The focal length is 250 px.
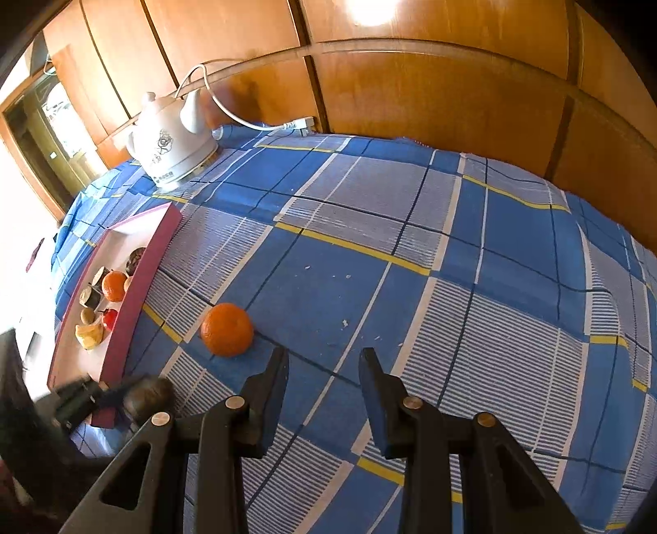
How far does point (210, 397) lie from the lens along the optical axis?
17.5 centimetres

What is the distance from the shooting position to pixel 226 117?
0.45 metres

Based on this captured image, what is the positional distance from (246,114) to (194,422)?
21.98 inches

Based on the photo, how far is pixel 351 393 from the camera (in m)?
0.16

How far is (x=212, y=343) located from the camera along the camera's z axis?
171 millimetres

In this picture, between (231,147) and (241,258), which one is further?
(231,147)

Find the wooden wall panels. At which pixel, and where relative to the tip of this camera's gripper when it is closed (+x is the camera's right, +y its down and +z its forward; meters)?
(411, 82), offset (0.122, -0.323, 0.123)

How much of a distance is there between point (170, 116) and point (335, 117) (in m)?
0.29

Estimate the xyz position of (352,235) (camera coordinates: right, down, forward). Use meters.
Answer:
(0.028, -0.050, 0.239)

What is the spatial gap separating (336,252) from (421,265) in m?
0.08

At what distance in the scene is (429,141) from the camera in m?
0.32

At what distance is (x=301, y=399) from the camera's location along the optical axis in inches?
6.57

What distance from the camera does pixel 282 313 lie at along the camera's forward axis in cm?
20.8

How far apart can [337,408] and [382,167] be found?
0.28 m

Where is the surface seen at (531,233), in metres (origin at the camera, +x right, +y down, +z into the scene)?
(0.223, -0.057, 0.198)

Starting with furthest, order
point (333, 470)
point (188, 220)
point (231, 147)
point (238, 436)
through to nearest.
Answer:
1. point (231, 147)
2. point (188, 220)
3. point (333, 470)
4. point (238, 436)

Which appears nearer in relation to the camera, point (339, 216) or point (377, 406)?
point (377, 406)

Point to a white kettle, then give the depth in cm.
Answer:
[171,142], 31.7 cm

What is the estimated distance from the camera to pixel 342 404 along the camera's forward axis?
160mm
